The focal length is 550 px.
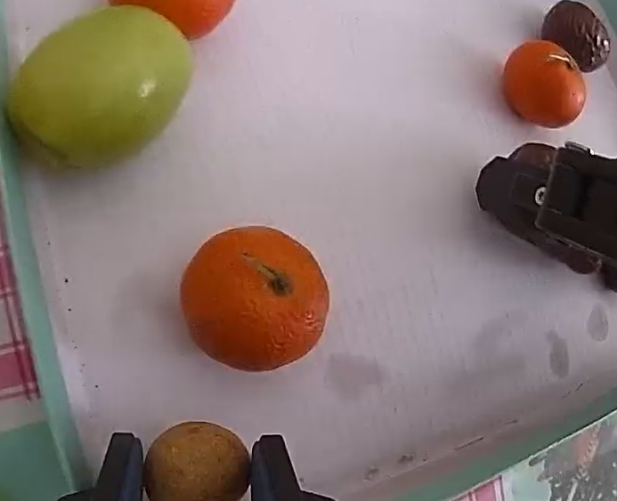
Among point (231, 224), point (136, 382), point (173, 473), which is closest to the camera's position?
point (173, 473)

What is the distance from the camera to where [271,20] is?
0.588 ft

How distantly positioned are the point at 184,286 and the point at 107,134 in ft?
0.134

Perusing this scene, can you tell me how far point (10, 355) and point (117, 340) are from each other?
0.029m

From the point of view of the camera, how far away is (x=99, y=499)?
8.1 cm

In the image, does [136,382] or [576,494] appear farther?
[576,494]

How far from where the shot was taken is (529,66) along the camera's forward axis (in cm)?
19.3

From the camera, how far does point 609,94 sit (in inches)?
9.94

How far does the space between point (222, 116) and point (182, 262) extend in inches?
1.88

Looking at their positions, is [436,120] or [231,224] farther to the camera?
[436,120]

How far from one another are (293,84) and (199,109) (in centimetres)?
3.4

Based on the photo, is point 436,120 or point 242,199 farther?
point 436,120

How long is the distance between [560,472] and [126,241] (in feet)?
0.581

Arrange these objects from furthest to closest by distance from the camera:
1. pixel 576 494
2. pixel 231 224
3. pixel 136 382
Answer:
pixel 576 494
pixel 231 224
pixel 136 382

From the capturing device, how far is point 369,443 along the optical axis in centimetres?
15.5

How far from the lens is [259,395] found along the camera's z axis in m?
0.146

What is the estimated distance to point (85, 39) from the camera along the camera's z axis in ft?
0.380

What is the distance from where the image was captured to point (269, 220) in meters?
0.159

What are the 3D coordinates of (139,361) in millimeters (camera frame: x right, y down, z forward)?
(-44, 29, 136)

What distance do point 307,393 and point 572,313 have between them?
118 mm

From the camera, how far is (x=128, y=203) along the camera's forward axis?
0.474 feet

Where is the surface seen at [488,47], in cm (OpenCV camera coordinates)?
(8.1, -8.8, 21.9)

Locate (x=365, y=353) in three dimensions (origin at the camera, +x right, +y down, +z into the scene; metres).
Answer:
(0.017, 0.030, 0.161)
